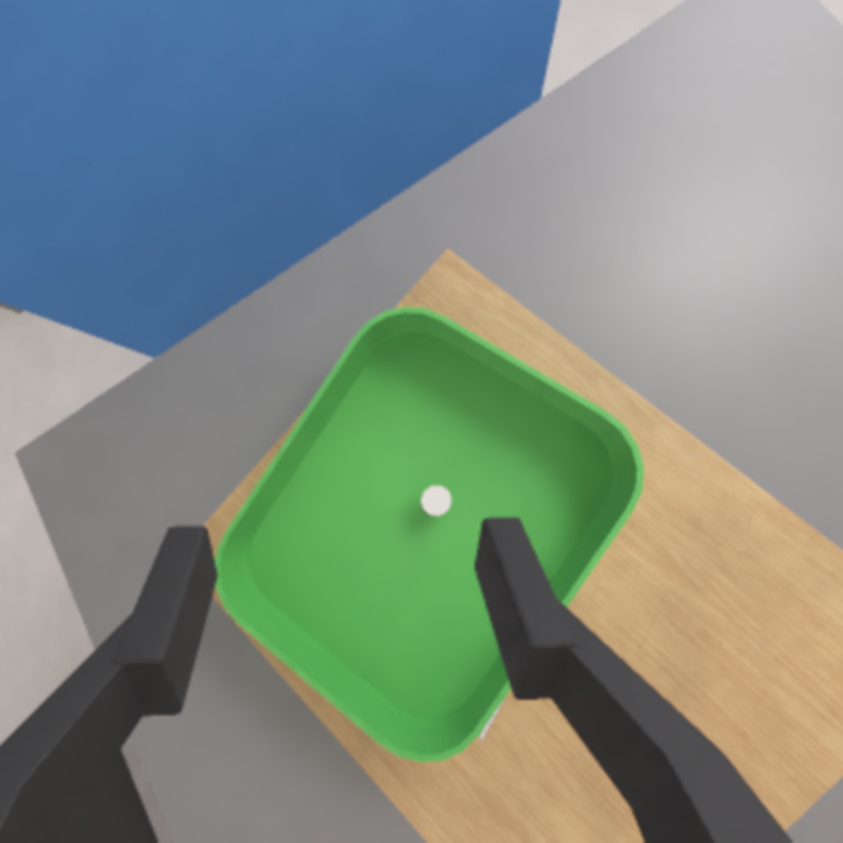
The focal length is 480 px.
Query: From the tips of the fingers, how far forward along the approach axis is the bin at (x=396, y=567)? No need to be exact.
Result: The bin at (x=396, y=567) lies ahead of the gripper tips, along the gripper axis, by 20 centimeters.
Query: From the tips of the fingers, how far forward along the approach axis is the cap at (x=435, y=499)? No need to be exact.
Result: The cap at (x=435, y=499) lies ahead of the gripper tips, along the gripper axis, by 21 centimeters.
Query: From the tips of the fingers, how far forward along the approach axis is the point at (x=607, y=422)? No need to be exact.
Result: The point at (x=607, y=422) lies ahead of the gripper tips, along the gripper axis, by 20 centimeters.
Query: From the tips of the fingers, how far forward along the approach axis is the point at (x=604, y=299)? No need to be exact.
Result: The point at (x=604, y=299) lies ahead of the gripper tips, along the gripper axis, by 30 centimeters.
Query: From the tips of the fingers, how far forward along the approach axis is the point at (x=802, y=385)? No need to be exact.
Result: The point at (x=802, y=385) lies ahead of the gripper tips, along the gripper axis, by 23 centimeters.
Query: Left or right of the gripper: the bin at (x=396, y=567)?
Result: From the hand's current position, the bin at (x=396, y=567) is to the right.
